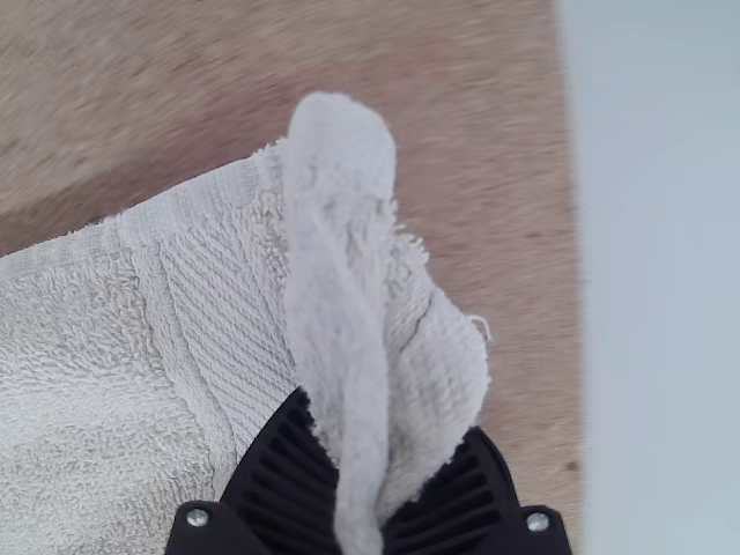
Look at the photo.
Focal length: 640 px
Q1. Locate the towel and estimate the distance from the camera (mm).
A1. (81,371), 126 mm

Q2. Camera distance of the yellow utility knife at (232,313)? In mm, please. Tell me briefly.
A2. No yellow utility knife in view, so I can't say.

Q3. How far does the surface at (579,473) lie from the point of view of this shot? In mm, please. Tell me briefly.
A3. From the lens, the surface at (579,473) is about 133 mm away.

